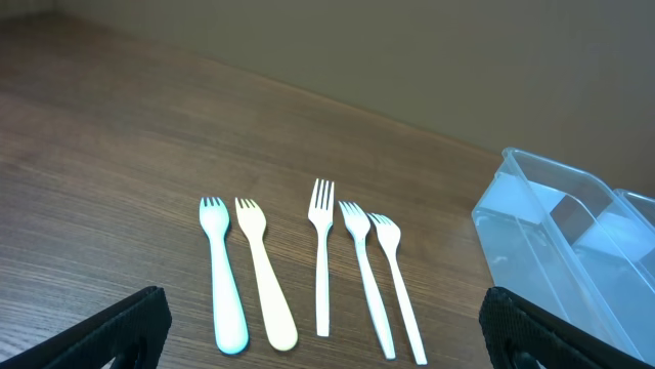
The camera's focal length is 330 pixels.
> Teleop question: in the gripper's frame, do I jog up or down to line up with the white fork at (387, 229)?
down
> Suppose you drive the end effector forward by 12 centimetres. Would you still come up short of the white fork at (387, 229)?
yes
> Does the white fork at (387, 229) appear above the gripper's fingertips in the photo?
yes
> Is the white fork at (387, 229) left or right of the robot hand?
right
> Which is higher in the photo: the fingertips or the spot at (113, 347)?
the fingertips
